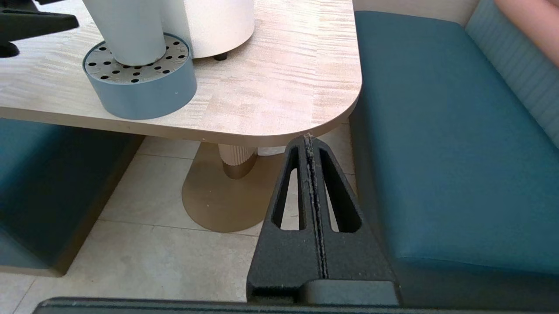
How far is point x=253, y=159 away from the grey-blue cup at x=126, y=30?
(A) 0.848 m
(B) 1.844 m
A
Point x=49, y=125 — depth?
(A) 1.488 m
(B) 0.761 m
B
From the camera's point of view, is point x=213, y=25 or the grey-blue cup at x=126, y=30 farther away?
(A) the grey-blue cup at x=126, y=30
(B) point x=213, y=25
B
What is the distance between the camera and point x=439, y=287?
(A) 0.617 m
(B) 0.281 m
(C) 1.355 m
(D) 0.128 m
A
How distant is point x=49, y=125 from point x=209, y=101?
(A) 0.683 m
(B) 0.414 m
A
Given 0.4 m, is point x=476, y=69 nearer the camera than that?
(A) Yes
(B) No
B
